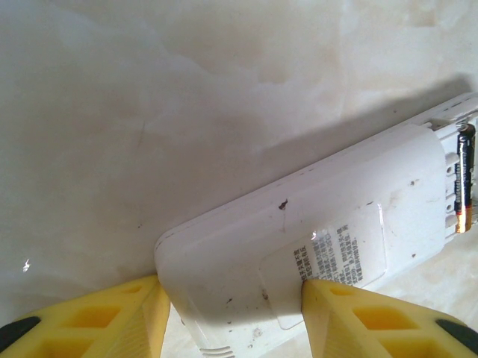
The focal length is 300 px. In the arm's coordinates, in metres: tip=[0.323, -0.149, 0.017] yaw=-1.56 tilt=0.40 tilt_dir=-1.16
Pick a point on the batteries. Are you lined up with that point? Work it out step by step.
Batteries: pixel (464, 179)
Spot straight below the gripper: (236, 288)
Error right in the image ≈ 0.080 m
Error up in the image ≈ 0.032 m
Image right, in the arm's axes = (cos(yaw), sin(yaw)) = (cos(-1.56), sin(-1.56)) = (0.011, -1.000)
Image up, in the arm's axes = (-sin(yaw), cos(yaw)) = (1.000, 0.011)
Move = error right × image right + error up × image up = 0.080 × (0.011, -1.000) + 0.032 × (1.000, 0.011) = (0.033, -0.080) m
Target = tip + move = (0.323, -0.149) + (0.033, -0.080) = (0.356, -0.229) m
Length of the move = √(0.033² + (-0.080)²) = 0.087 m
Lined up (within 0.02 m)? 0.087 ≥ 0.02, so no
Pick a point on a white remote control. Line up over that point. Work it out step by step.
White remote control: pixel (299, 246)
Spot straight below the gripper: (236, 288)
Error right in the image ≈ 0.015 m
Error up in the image ≈ 0.019 m
Image right, in the arm's axes = (cos(yaw), sin(yaw)) = (cos(-1.56), sin(-1.56)) = (0.011, -1.000)
Image up, in the arm's axes = (-sin(yaw), cos(yaw)) = (1.000, 0.011)
Move = error right × image right + error up × image up = 0.015 × (0.011, -1.000) + 0.019 × (1.000, 0.011) = (0.019, -0.015) m
Target = tip + move = (0.323, -0.149) + (0.019, -0.015) = (0.342, -0.164) m
Length of the move = √(0.019² + (-0.015)²) = 0.024 m
Lined up before moving (within 0.02 m)? 0.024 ≥ 0.02, so no
